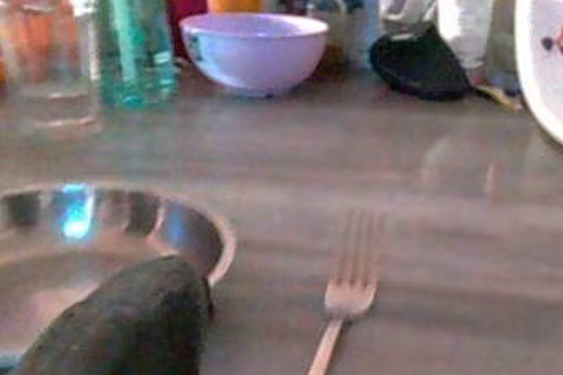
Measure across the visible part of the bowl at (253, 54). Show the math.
Real size ≈ 12.0 cm
Opposite edges: (190, 54), (321, 54)
Size in pixels = 321 − 190 = 131 px
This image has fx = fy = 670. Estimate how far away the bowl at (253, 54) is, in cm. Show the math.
Distance = focal length × real size / size in pixels = 670 × 12.0 / 131 = 61.4 cm
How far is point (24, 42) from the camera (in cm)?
47.8
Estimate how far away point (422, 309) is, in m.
0.311
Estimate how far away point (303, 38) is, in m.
0.603
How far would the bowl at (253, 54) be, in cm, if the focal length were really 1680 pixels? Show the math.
Distance = focal length × real size / size in pixels = 1680 × 12.0 / 131 = 153.9 cm
